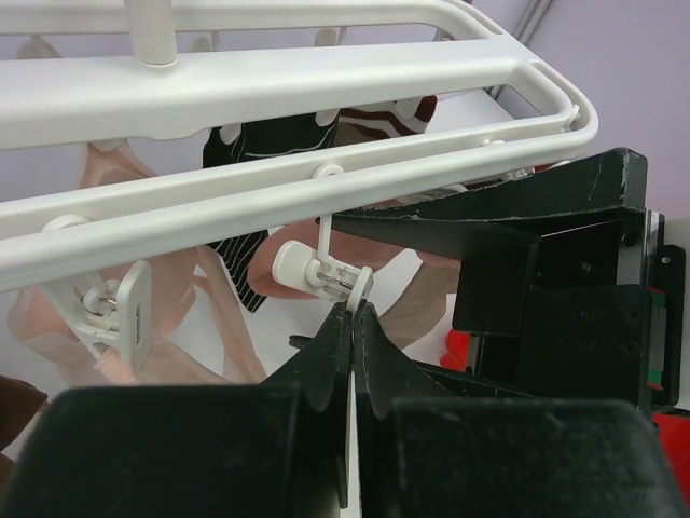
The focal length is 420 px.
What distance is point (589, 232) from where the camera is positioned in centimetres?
15.2

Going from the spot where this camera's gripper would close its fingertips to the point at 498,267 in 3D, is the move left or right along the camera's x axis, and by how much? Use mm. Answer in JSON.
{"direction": "right", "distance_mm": 62}

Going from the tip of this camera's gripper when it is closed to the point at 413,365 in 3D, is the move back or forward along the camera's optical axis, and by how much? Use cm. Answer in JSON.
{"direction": "back", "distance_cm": 5.9}

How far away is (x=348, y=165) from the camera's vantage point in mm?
141

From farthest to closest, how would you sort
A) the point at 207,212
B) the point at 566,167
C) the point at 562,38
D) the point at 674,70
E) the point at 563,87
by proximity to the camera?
the point at 562,38 > the point at 674,70 > the point at 563,87 > the point at 566,167 > the point at 207,212

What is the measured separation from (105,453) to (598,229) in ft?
0.525

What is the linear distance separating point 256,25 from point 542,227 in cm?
14.9

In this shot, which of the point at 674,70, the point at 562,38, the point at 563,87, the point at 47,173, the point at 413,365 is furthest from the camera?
the point at 562,38

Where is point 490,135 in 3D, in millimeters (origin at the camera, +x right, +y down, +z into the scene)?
(57, -51, 171)

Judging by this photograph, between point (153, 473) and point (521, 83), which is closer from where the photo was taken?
point (153, 473)

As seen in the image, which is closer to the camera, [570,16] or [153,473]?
[153,473]

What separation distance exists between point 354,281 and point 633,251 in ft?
0.300

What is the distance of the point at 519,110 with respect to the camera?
2.874ft

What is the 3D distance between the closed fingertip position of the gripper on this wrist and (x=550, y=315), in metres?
0.071

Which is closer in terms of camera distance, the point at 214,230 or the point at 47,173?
the point at 214,230

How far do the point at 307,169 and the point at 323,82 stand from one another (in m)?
0.042

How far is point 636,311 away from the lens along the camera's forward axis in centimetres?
12.3

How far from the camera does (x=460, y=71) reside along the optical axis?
0.611ft

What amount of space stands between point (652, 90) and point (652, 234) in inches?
28.10

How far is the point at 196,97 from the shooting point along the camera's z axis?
0.130 m

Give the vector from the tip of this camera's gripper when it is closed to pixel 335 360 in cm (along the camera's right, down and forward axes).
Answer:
(-0.4, 0.3, -5.7)

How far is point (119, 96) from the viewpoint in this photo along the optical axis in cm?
12.0

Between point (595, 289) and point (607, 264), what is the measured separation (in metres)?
0.013

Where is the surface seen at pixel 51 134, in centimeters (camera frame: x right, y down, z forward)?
(-8.2, -3.5, 11.5)

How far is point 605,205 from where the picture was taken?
128 mm

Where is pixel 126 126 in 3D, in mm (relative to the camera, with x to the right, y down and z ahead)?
(-66, -39, 123)

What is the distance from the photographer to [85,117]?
0.116 metres
